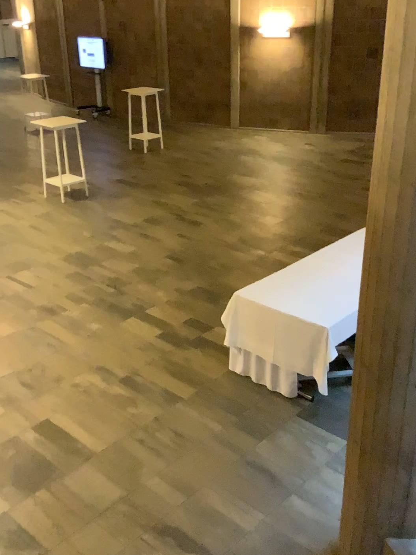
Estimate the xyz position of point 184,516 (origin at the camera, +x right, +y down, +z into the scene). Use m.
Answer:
(-0.14, 1.44, 3.82)

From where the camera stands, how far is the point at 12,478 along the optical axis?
161 inches

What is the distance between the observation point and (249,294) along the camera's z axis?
498cm

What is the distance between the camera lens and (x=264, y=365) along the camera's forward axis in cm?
497

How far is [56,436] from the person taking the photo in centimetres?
451

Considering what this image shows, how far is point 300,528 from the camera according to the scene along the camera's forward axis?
3721 millimetres

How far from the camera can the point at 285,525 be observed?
374cm

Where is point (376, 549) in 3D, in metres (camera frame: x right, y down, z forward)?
(0.82, 1.32, 3.10)

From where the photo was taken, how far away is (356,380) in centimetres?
288

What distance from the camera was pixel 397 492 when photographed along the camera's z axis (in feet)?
9.57

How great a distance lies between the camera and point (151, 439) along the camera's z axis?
449 centimetres

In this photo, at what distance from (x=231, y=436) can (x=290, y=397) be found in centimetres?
63

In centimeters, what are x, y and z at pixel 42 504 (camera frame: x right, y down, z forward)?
(-102, 139, 388)
